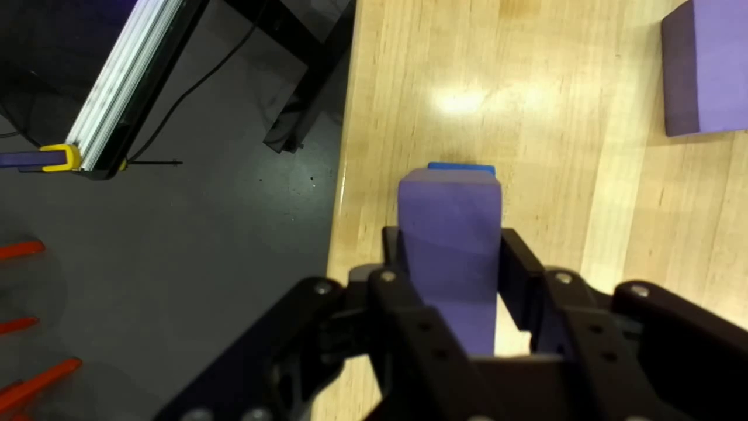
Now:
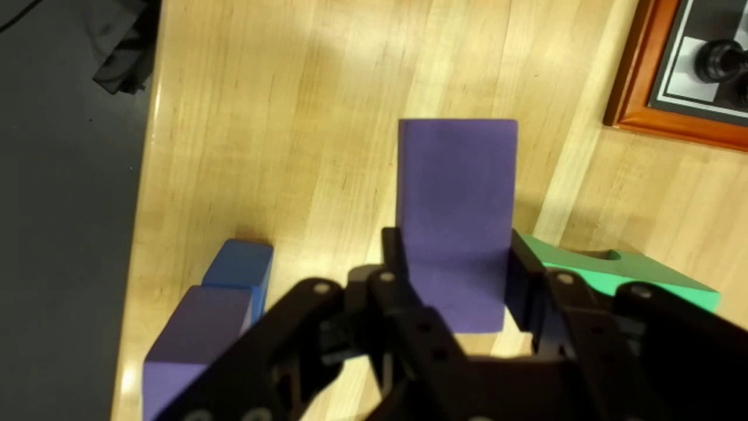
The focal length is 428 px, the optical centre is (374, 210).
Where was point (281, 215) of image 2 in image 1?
[490, 132]
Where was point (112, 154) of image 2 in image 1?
[277, 208]
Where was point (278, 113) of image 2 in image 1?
[481, 18]
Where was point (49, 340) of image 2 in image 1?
hidden
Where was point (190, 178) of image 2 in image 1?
[394, 103]
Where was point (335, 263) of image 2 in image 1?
[556, 185]
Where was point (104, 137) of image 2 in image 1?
[271, 194]
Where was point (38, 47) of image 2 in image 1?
[222, 124]
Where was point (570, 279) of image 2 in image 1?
on the gripper
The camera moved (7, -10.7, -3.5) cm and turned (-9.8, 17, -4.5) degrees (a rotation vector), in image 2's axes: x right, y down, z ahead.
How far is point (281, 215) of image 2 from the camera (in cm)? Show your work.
In image 1: (490, 132)
Lens distortion: small
With the camera's turn undone = (490, 132) rotated by (9.8, -17, 4.5) degrees = (371, 62)
Disparity in y = 62 - 215 = -153 px
Pixels from centre = 62 - 210 = -148 px
Depth = (focal length * move down - pixels from centre * move ahead) / disparity = (428 * (-10.7) - (-148) * (-3.5)) / (-153) = (-4579.6 - 518) / (-153) = -5097.6 / (-153) = 33.3 cm
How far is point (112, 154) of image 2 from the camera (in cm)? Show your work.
In image 1: (277, 208)
Lens distortion: small
With the camera's turn undone = (277, 208) rotated by (9.8, -17, 4.5) degrees = (129, 114)
Disparity in y = 114 - 154 = -40 px
Pixels from centre = 114 - 210 = -96 px
Depth = (focal length * move down - pixels from centre * move ahead) / disparity = (428 * (-10.7) - (-96) * (-3.5)) / (-40) = (-4579.6 - 336) / (-40) = -4915.6 / (-40) = 122.9 cm
